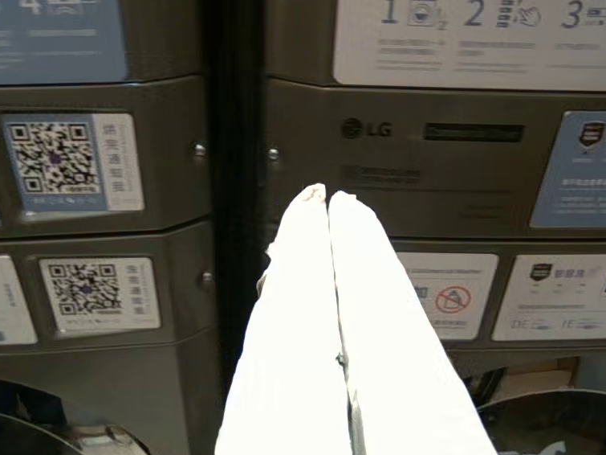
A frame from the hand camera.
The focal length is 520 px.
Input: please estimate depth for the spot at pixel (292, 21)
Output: around 377 millimetres
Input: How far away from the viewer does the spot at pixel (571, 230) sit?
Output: around 469 millimetres
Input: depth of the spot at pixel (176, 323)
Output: around 515 millimetres
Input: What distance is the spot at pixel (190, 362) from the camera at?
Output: around 551 millimetres
